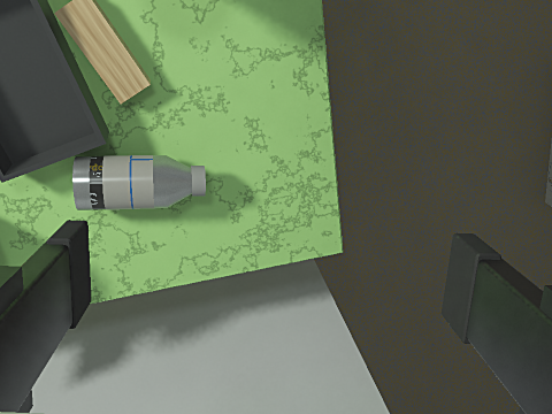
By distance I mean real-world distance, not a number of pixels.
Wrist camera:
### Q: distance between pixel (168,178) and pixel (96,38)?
13.9 cm

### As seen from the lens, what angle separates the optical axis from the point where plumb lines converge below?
28°

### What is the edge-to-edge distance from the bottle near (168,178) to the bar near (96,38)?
5.0 cm

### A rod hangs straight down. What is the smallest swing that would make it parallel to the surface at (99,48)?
90°

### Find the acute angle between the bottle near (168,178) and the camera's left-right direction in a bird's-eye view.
3°

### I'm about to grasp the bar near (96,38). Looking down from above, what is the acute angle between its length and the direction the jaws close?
57°

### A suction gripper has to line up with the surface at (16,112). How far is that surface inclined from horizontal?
0°

